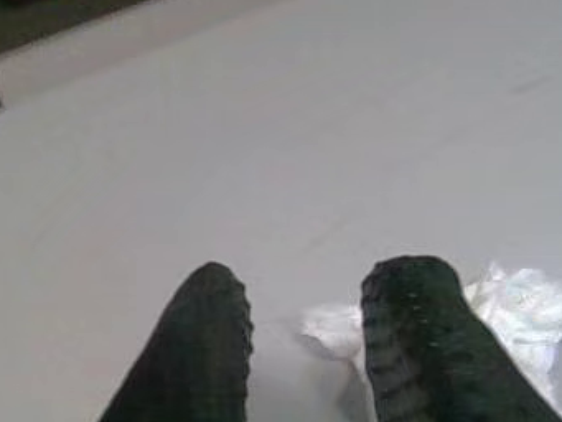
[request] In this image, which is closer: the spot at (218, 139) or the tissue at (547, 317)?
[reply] tissue at (547, 317)
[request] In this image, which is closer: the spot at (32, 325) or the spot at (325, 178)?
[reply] spot at (32, 325)
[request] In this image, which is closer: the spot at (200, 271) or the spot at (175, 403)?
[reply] spot at (175, 403)
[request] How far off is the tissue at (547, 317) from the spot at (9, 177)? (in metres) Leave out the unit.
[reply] 0.257
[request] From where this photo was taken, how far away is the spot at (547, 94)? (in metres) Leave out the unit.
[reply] 0.353
